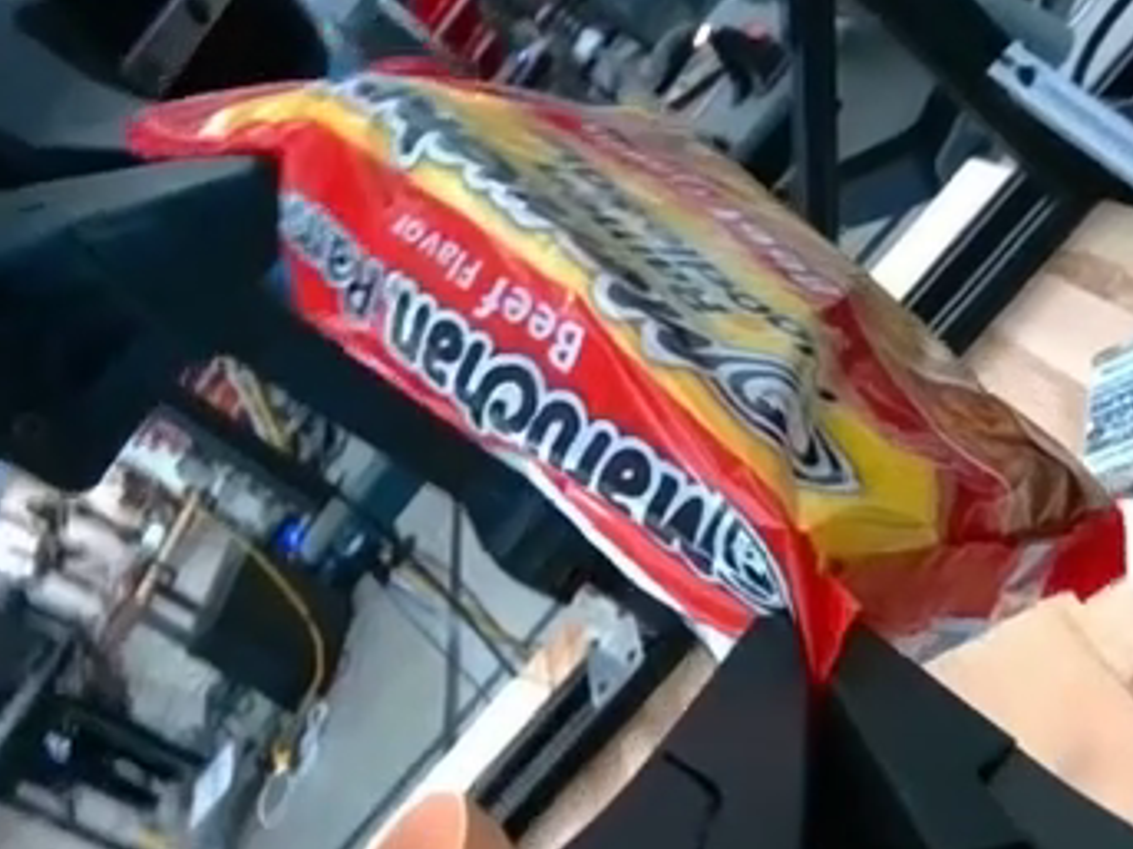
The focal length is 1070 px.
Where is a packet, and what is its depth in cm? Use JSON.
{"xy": [543, 259], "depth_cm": 12.8}
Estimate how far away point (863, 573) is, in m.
0.107
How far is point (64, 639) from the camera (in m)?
4.735
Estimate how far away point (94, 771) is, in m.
4.776
